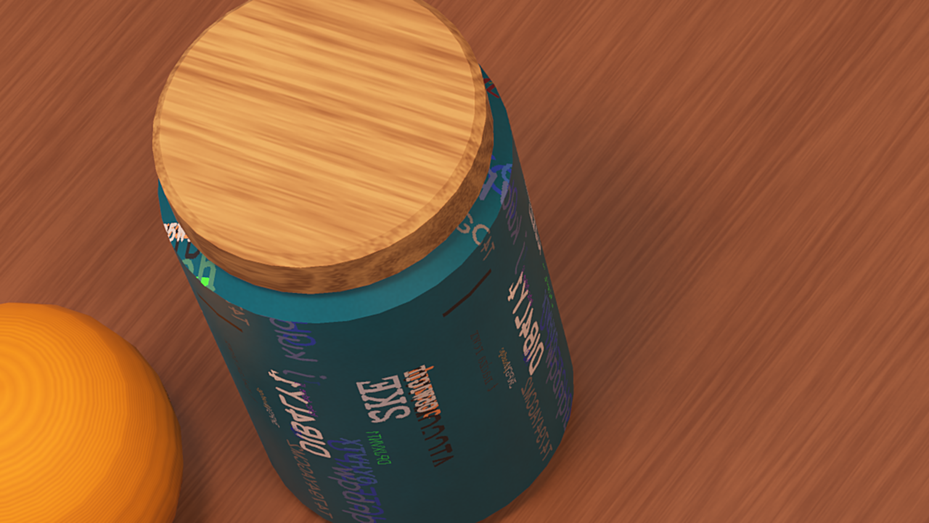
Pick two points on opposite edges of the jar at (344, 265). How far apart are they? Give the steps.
Physical size ~ 7.5 cm
Opposite edges: (199, 304), (533, 216)
Size in the image = sqrt((533 - 199)**2 + (304 - 216)**2) = 345 px
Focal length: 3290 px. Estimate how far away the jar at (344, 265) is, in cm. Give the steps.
Depth = focal length * physical size / size in the image = 3290 * 7.5 / 345 = 71.5 cm
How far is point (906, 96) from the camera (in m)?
0.815
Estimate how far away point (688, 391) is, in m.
0.784
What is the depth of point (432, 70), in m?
0.681
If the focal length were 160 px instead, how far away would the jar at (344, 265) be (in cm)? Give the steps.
Depth = focal length * physical size / size in the image = 160 * 7.5 / 345 = 3.5 cm
